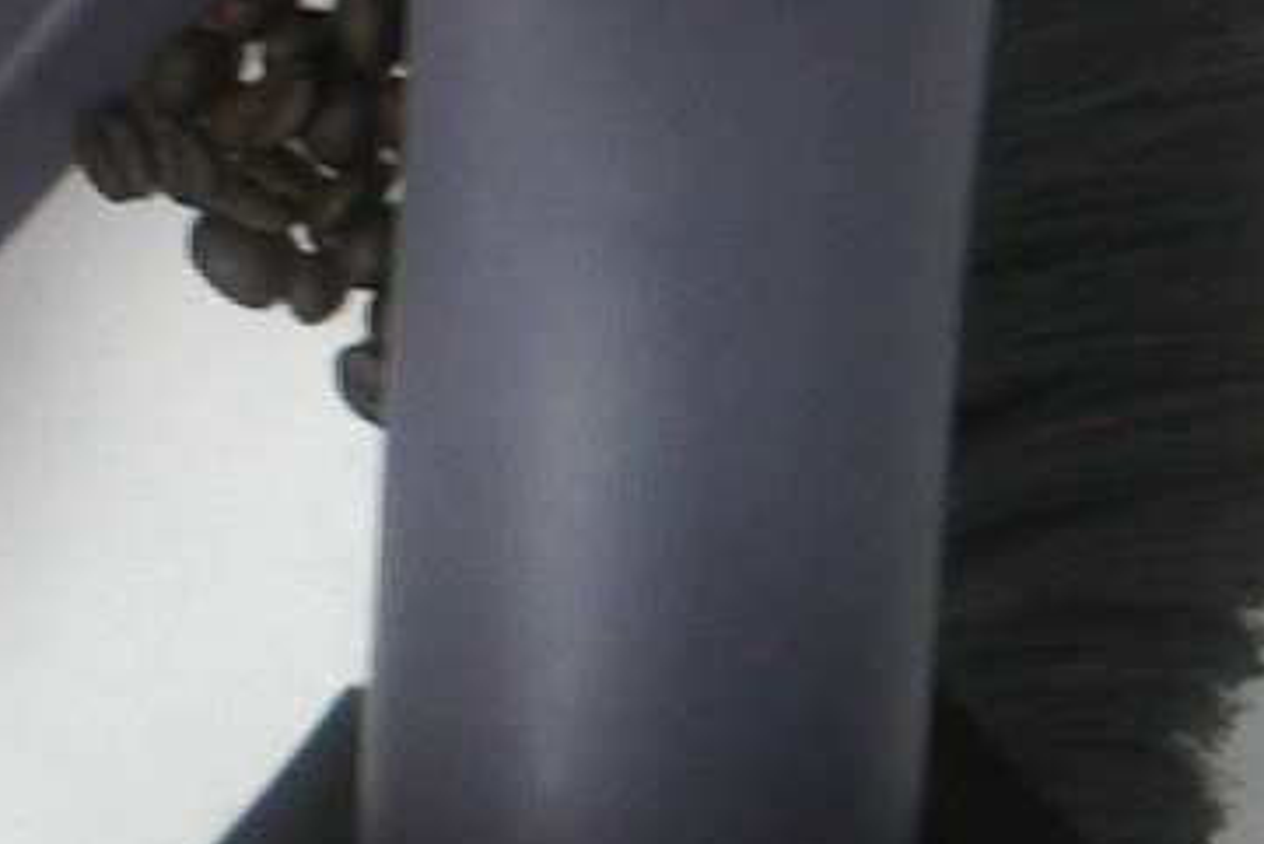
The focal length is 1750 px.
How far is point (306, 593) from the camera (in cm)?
17.7
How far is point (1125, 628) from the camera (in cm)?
15.8
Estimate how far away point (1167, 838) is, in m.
0.16
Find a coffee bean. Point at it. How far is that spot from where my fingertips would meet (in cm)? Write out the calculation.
Where the fingertips would meet: pixel (633, 811), depth ≈ 12.0 cm
Coffee bean: pixel (246, 260), depth ≈ 16.7 cm
Forward = object depth - fingertip depth = 16.7 - 12.0 = 4.7 cm
Right of the fingertips ≈ -3.7 cm
Down from the fingertips ≈ -4.0 cm
Total distance = sqrt(forward^2 + right^2 + down^2) = sqrt(4.7^2 + (-3.7)^2 + (-4.0)^2) = 7.2 cm
